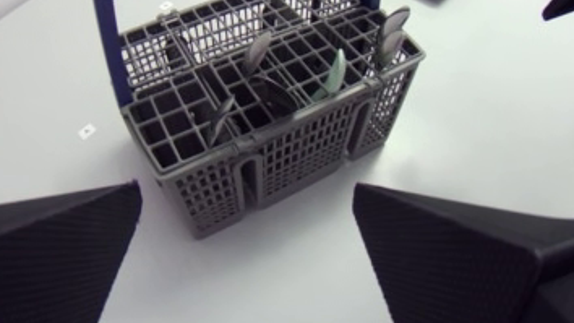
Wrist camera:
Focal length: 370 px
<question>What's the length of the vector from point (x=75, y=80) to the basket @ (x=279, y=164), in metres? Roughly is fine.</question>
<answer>0.30 metres</answer>
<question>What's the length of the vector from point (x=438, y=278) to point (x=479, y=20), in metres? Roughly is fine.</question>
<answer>0.55 metres</answer>
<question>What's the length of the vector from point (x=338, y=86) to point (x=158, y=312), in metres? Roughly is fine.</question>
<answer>0.22 metres</answer>
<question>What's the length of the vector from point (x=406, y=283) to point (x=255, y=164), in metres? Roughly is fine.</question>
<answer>0.18 metres</answer>
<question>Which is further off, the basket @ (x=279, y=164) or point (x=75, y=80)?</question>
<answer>point (x=75, y=80)</answer>
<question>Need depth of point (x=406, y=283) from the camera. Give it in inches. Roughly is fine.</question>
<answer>4 inches</answer>
